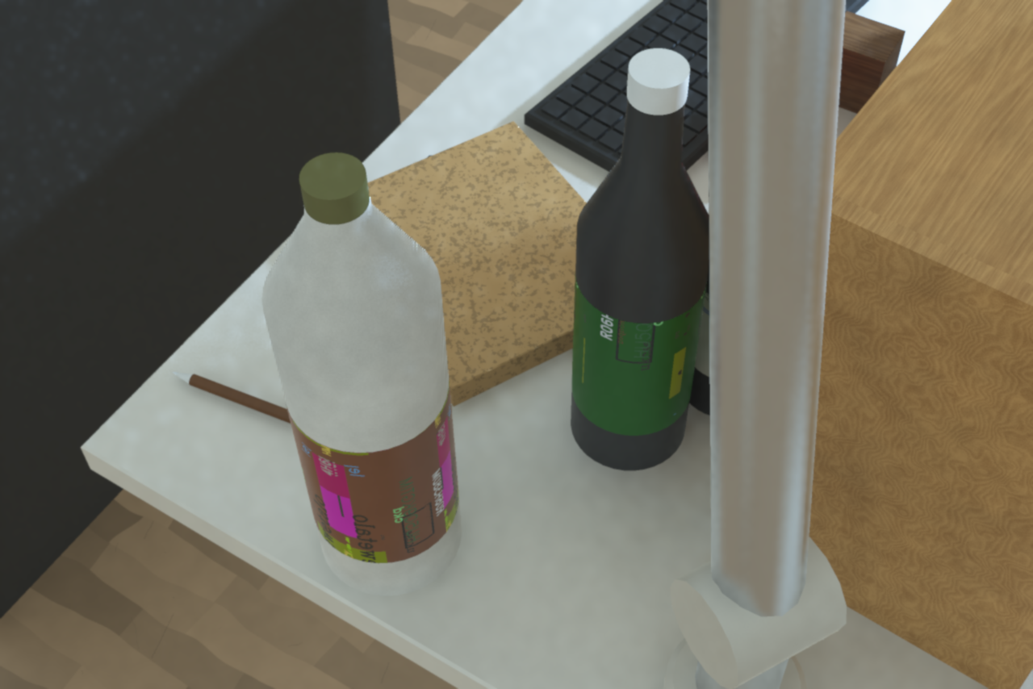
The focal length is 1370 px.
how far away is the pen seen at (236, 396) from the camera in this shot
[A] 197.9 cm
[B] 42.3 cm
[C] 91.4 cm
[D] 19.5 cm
C
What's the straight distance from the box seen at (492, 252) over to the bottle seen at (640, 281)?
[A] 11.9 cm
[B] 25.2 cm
B
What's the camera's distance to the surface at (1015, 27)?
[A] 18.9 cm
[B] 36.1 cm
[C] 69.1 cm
C
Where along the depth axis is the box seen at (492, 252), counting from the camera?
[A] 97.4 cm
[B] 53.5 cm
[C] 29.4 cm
A
